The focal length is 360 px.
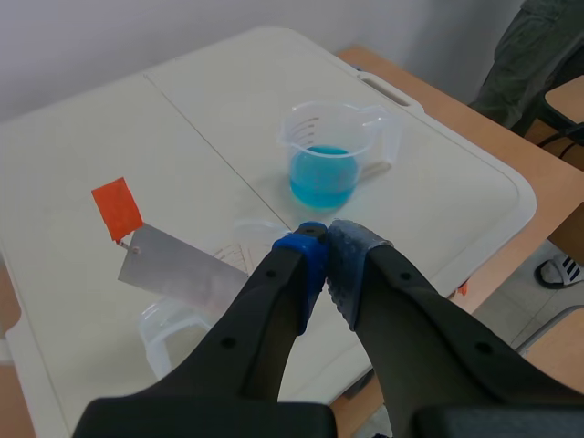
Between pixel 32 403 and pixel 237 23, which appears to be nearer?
pixel 32 403

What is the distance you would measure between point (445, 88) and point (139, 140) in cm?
155.5

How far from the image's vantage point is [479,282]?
0.579 meters

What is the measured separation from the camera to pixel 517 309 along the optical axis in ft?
3.916

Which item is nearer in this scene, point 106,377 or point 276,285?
point 276,285

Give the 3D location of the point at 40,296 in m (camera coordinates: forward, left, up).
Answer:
(0.333, 0.238, -0.066)

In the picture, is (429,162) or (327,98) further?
(327,98)

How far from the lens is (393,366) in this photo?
0.292 ft

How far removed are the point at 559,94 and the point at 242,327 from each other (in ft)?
3.332

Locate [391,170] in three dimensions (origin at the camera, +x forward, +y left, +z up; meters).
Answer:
(0.437, -0.117, 0.068)

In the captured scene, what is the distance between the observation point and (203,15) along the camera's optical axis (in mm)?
720

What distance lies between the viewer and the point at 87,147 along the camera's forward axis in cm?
45.7

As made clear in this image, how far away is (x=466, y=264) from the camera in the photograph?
0.357 metres

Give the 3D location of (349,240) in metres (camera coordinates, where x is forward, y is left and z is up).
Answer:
(0.114, -0.017, -0.005)

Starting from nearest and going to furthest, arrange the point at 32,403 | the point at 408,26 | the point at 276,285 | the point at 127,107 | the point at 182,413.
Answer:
the point at 182,413 < the point at 276,285 < the point at 32,403 < the point at 127,107 < the point at 408,26

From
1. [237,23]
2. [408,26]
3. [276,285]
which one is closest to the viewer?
[276,285]

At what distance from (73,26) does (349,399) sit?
0.730 metres

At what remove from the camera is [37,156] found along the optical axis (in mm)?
447

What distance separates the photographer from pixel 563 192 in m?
0.703

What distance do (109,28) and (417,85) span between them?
71.7cm

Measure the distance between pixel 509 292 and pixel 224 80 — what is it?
1.178m

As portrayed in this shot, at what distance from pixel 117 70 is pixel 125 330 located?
565 millimetres

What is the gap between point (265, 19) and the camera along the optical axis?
810mm
